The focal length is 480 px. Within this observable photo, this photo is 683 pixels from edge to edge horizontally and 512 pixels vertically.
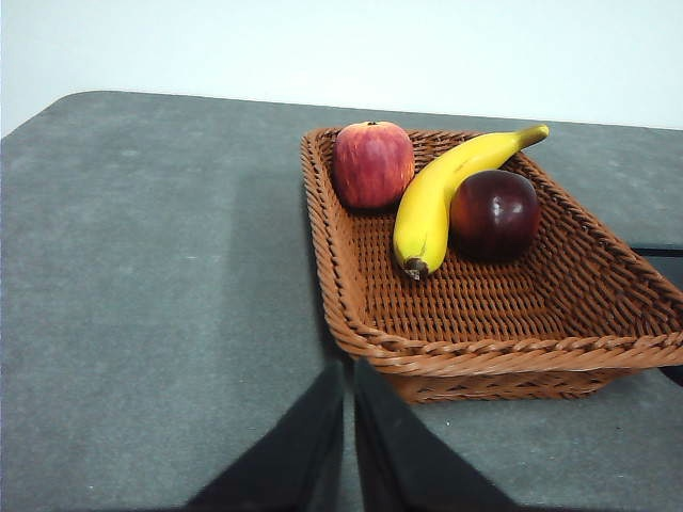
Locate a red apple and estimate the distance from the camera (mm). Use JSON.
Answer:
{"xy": [372, 162], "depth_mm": 375}

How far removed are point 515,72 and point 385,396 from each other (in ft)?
2.356

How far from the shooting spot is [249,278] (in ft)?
1.116

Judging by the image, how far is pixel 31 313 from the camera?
11.49 inches

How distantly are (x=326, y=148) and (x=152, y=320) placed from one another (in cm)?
20.2

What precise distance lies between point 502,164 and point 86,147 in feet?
1.351

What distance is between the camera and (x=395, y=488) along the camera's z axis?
0.236 ft

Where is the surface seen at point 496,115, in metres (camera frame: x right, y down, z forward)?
(0.225, -0.215, 0.743)

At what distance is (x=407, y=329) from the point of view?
0.972 ft

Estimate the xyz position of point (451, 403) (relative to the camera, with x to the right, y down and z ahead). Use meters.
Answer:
(0.056, 0.081, 0.265)

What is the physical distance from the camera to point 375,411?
9.3 cm

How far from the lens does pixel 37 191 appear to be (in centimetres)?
41.6

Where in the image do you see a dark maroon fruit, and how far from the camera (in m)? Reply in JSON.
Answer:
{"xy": [493, 213], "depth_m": 0.334}

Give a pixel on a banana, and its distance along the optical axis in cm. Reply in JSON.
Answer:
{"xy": [443, 192], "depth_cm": 36.7}

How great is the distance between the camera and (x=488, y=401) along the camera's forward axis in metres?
0.269

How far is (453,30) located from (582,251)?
0.463 m

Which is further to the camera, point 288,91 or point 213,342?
point 288,91

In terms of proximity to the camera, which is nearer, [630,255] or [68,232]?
[630,255]

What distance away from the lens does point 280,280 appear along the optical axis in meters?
0.342

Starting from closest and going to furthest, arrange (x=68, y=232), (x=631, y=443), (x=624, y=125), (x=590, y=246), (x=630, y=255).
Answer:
1. (x=631, y=443)
2. (x=630, y=255)
3. (x=590, y=246)
4. (x=68, y=232)
5. (x=624, y=125)
